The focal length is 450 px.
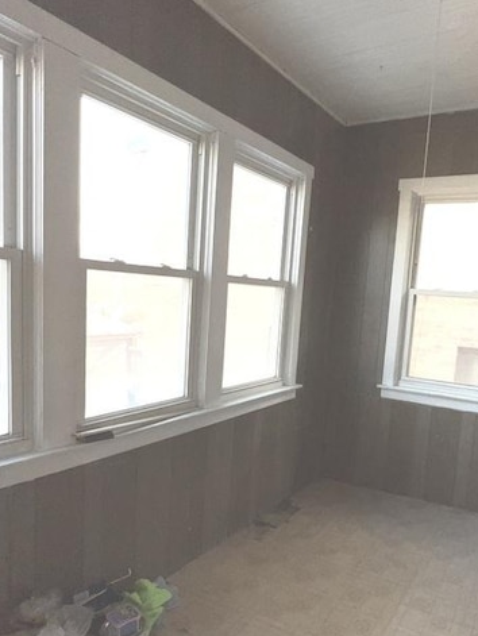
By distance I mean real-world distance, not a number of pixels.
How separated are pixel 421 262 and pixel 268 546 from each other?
82.7 inches

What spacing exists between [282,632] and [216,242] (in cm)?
174

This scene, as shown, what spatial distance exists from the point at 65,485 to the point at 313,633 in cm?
116

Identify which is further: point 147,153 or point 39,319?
point 147,153

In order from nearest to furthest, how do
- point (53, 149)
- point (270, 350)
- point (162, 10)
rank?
point (53, 149), point (162, 10), point (270, 350)

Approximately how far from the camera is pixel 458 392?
2807 mm

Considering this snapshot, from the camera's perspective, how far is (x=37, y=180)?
1.57 metres

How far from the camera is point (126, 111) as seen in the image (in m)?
1.86

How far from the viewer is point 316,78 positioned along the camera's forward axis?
2.70 metres

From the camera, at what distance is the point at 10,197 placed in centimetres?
157

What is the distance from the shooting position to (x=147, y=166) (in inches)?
78.6

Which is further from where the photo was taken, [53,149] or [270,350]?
[270,350]

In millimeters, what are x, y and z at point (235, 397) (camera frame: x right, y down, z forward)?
(-2, 462, 2509)

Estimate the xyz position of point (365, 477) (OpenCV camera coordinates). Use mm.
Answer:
(960, 1211, 3167)

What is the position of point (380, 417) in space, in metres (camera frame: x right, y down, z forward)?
(1.04, 0.74, 3.10)

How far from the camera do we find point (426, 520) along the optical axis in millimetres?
2642

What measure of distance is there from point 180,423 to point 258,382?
76cm

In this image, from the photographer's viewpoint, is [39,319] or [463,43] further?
[463,43]

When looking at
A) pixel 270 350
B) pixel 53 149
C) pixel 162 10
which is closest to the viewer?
pixel 53 149

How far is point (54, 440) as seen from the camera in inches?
64.7

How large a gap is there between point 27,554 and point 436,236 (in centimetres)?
285

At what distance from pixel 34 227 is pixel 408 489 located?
2.78m

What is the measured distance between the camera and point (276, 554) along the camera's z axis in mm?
2323
